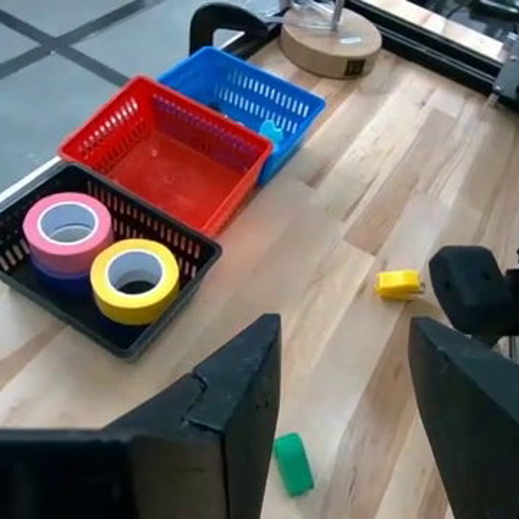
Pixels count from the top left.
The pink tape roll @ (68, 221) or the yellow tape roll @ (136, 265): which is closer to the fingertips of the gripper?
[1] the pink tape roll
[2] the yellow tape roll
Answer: [2]
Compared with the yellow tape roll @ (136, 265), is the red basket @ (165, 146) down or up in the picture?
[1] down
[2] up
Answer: [2]
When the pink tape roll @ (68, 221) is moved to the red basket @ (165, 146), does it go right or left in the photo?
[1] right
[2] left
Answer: [1]
